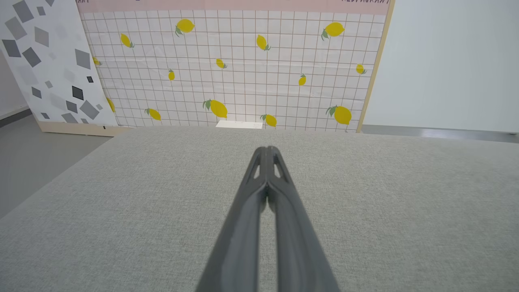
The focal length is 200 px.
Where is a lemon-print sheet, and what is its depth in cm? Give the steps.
Location: (199, 67)
Edge pixels: (96, 66), (371, 73)
Apparent size = sqrt((371 - 96)**2 + (73 - 66)**2) = 275 px
Actual size ~ 123.5 cm
Depth = focal length * actual size / apparent size = 200 * 123.5 / 275 = 89.8 cm
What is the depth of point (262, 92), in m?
0.91
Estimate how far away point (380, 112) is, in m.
1.08
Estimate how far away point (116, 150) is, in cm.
38.9
